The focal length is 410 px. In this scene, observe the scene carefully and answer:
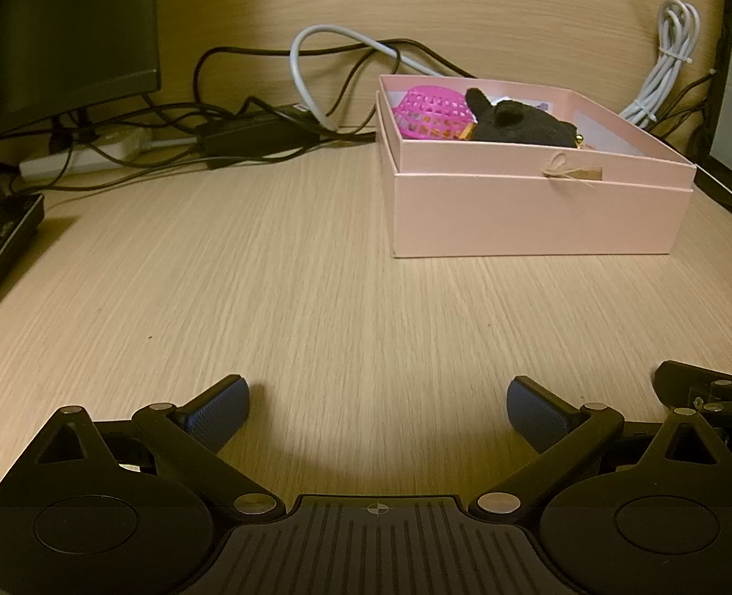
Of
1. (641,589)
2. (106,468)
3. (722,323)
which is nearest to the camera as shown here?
(641,589)

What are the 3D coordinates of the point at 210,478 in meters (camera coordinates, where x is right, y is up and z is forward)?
(-0.029, -0.034, 0.068)

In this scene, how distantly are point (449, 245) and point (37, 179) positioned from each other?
46.0 centimetres

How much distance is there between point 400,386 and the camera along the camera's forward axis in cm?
16.5

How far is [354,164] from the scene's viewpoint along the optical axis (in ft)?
1.106

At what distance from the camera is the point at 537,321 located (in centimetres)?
19.1

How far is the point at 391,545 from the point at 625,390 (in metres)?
0.150

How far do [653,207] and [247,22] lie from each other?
0.392 metres

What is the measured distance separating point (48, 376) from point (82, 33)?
255 millimetres

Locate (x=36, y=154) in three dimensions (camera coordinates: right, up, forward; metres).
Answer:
(-0.396, 0.166, 0.359)

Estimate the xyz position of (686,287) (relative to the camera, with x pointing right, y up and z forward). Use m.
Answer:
(0.201, 0.004, 0.206)

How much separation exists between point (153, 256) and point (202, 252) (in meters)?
0.034

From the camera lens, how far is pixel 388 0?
1.074 feet

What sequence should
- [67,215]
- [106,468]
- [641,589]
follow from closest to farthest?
[641,589] → [106,468] → [67,215]

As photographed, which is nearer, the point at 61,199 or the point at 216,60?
the point at 61,199

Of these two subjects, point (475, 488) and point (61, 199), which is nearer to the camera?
point (475, 488)

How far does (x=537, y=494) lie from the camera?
63 mm

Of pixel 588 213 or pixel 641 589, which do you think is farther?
pixel 588 213

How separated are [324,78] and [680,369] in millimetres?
392

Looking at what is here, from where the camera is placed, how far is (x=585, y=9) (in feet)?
1.020

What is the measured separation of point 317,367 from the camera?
0.567ft

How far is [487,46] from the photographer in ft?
1.152

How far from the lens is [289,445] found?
144 millimetres
